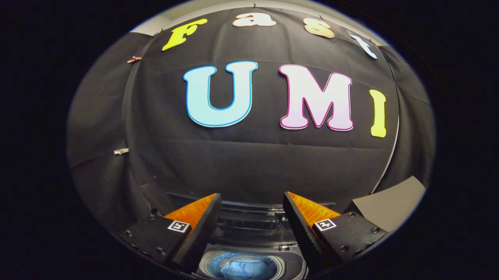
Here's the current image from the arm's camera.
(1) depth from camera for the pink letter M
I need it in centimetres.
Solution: 43.7 centimetres, roughly.
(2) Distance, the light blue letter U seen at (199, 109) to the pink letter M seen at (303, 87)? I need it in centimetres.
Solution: It's about 43.6 centimetres.
